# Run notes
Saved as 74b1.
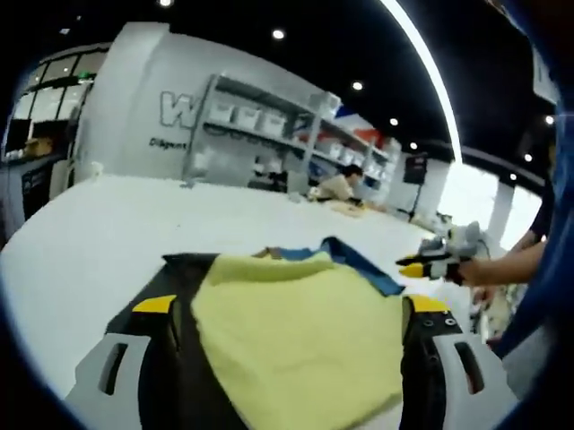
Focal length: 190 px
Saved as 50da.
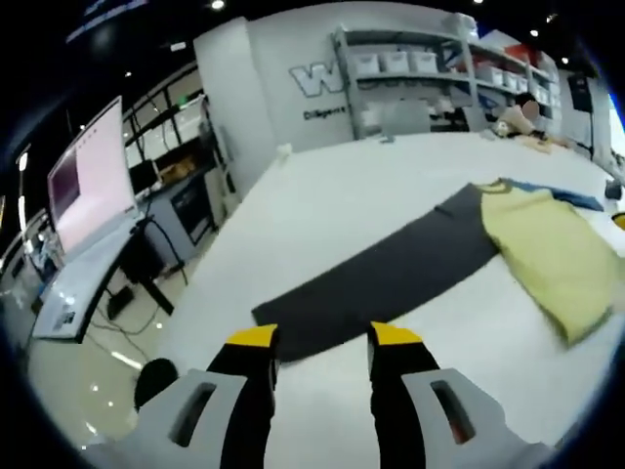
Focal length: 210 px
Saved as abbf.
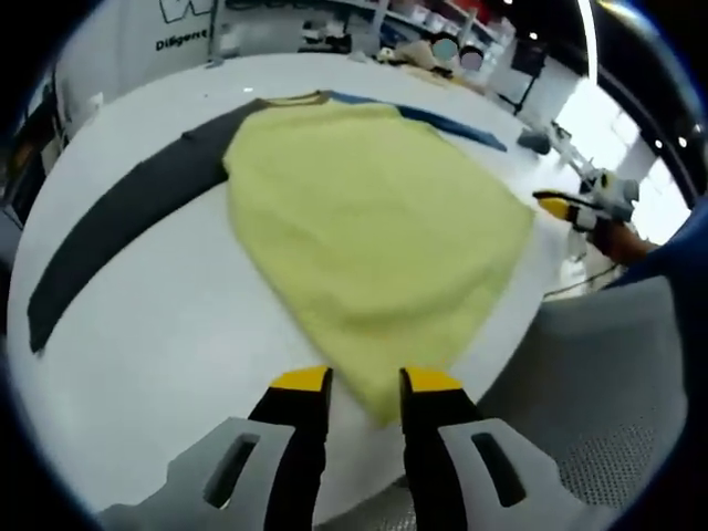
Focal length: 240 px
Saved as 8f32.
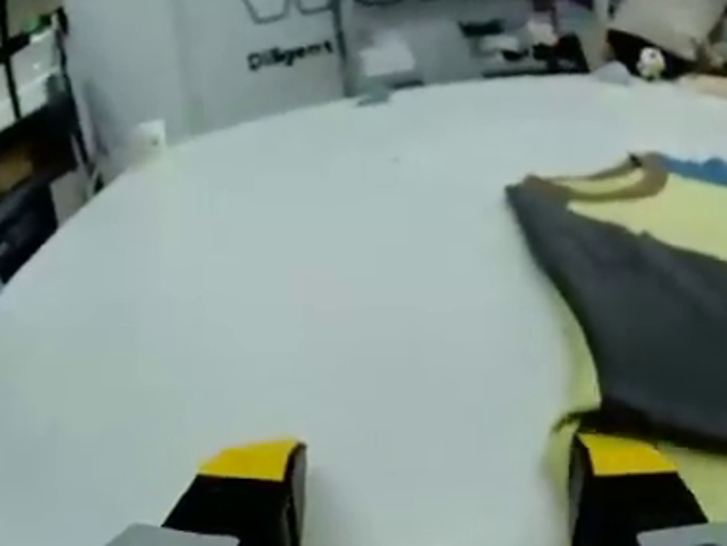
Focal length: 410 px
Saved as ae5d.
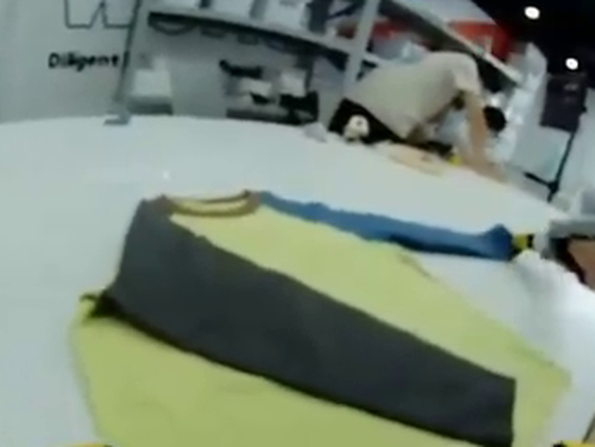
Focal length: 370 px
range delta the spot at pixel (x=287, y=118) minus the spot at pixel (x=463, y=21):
-1.273 metres
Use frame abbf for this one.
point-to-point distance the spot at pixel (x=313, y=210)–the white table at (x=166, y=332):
0.146 metres
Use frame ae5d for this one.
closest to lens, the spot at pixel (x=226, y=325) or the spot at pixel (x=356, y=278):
the spot at pixel (x=226, y=325)
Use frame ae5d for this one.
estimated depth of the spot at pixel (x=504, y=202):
1.050 metres
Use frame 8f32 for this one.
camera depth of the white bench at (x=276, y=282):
0.242 metres
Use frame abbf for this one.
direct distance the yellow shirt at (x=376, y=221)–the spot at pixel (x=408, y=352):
0.109 metres
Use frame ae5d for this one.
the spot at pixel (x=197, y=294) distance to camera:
0.273 metres
